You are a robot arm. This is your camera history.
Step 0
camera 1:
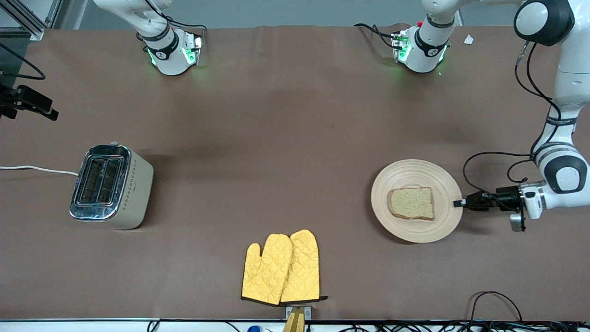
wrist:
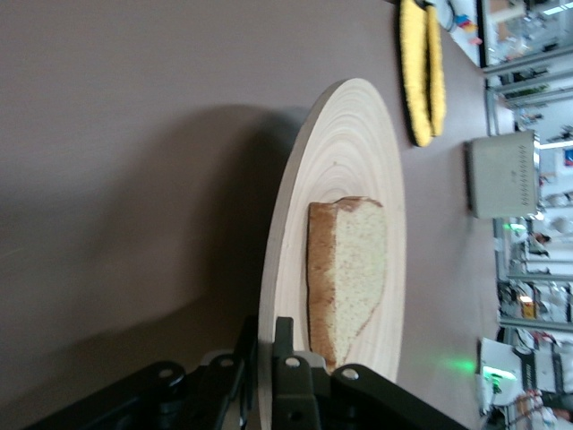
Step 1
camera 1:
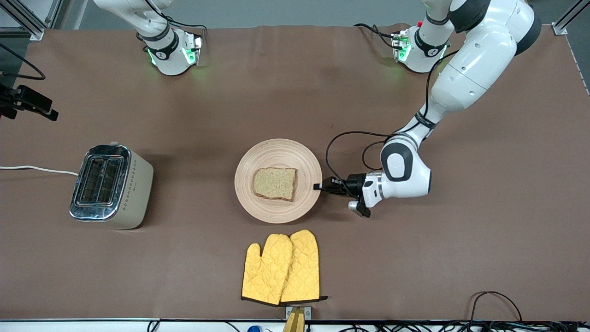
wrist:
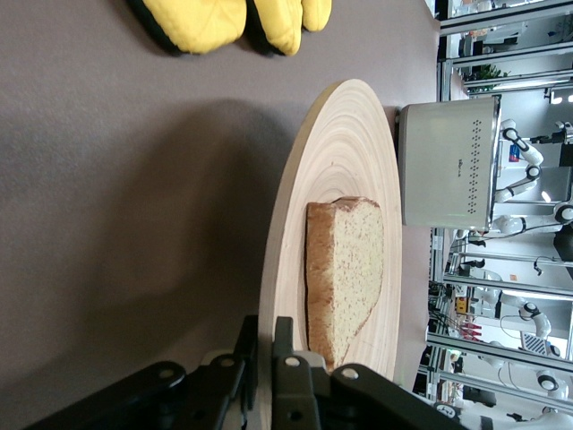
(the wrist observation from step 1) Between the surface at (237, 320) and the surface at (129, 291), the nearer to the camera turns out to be the surface at (129, 291).
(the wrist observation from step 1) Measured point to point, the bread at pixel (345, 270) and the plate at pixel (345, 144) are 3.4 inches apart.
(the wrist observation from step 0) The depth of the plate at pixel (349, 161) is 10.3 inches.
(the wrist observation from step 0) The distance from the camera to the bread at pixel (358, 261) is 10.2 inches.
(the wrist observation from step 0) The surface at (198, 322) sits 7.9 inches from the camera.
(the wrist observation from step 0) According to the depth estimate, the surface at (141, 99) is 7.0 inches from the camera.
